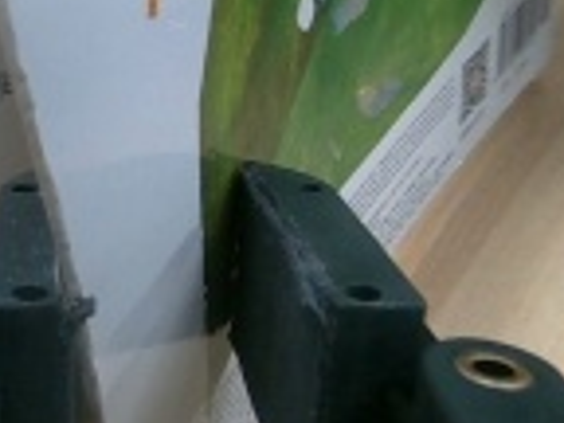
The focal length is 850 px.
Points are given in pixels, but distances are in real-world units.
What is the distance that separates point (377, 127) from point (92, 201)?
8.3cm

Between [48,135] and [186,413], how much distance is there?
0.042 metres

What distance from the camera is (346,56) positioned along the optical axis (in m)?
0.123

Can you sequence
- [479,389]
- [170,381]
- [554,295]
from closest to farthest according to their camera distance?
1. [479,389]
2. [170,381]
3. [554,295]

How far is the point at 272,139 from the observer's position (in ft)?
0.338

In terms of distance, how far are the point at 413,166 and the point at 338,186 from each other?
4.5cm

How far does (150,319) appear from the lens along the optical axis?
0.089 metres

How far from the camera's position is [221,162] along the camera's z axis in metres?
0.093

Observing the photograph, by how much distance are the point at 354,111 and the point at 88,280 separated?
68mm

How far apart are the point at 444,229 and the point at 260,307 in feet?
0.361

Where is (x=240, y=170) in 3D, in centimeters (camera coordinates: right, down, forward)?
(-0.5, -0.5, 9.8)

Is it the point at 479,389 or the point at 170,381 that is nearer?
the point at 479,389

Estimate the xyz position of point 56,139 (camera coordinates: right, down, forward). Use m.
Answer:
(-0.019, -0.006, 0.069)

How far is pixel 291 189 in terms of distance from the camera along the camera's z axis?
9.6 centimetres

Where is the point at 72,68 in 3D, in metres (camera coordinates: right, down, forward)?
(-0.017, -0.012, 0.069)

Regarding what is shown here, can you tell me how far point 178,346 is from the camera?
0.093m

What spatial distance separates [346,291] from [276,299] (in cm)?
1.2

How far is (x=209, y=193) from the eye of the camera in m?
0.093

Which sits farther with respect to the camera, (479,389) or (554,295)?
(554,295)

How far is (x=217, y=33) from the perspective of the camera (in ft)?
0.285

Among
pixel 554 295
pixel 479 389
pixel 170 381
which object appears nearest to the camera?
pixel 479 389

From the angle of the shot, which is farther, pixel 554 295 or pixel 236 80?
pixel 554 295

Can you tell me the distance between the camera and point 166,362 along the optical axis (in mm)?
91
